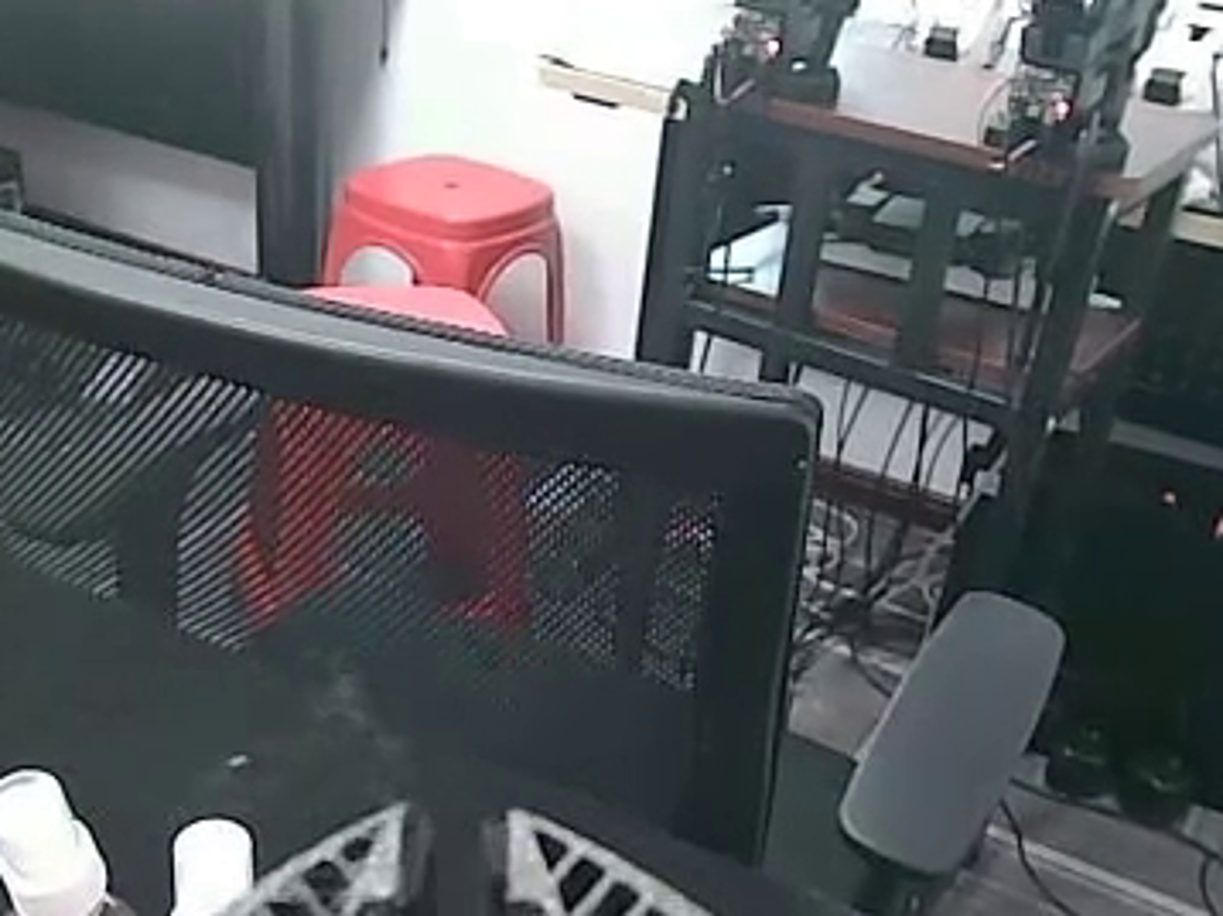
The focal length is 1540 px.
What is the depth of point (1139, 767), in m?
1.533
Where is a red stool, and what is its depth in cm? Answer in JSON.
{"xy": [456, 220], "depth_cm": 184.8}
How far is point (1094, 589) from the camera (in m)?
1.504
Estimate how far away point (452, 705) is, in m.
0.566
